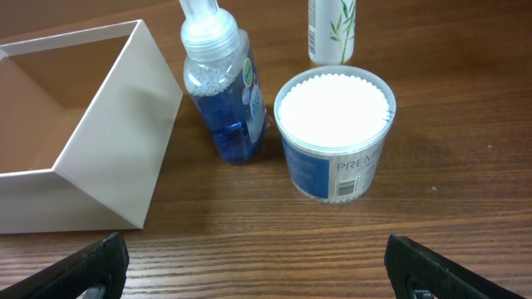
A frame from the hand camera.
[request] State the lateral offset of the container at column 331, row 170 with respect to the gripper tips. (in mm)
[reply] right: 45
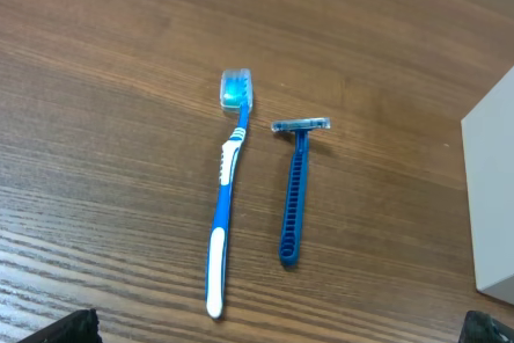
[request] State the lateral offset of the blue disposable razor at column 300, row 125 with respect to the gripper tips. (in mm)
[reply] right: 13
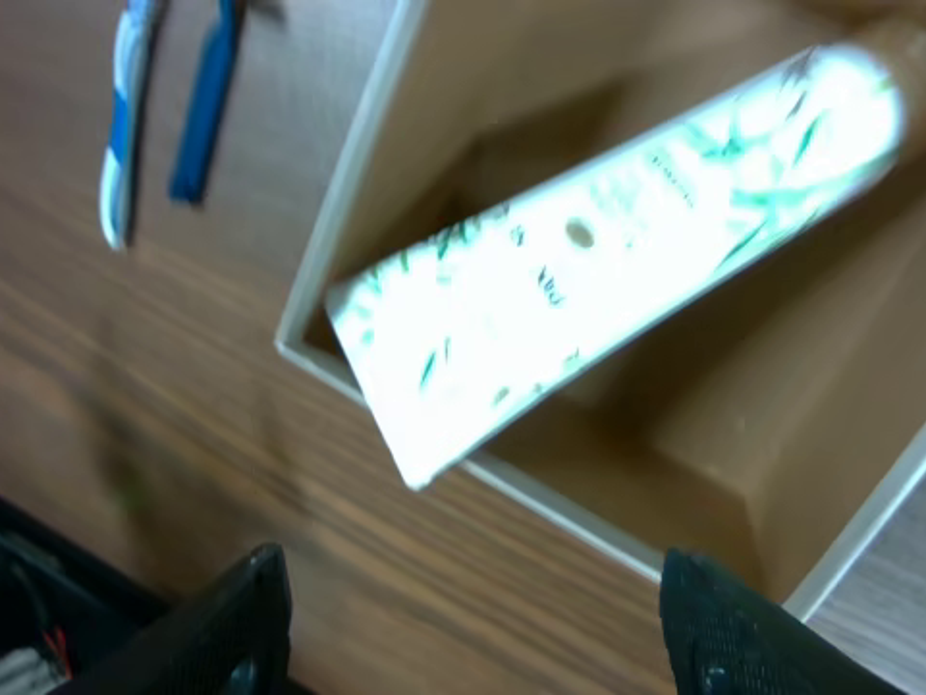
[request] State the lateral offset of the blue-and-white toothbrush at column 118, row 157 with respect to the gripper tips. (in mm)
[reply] left: 200
